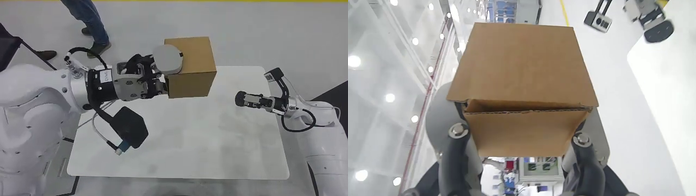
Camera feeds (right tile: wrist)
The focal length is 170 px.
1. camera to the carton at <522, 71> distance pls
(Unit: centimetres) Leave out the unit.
10.5
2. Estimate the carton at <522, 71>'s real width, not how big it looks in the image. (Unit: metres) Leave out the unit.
0.085
